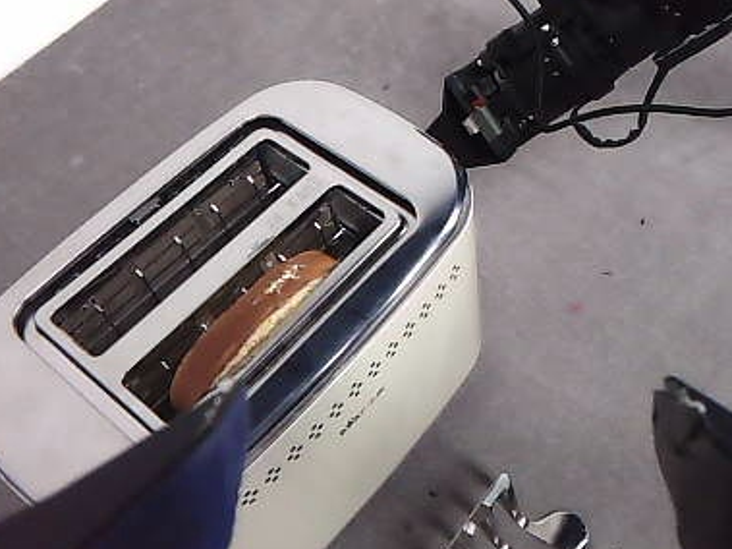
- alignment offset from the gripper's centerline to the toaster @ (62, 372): left by 174 millimeters, then down by 124 millimeters
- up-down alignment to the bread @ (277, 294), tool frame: down by 100 millimeters
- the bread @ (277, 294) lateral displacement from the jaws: left by 83 millimeters
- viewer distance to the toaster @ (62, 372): 393 millimeters
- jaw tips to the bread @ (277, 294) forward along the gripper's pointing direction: 262 millimeters
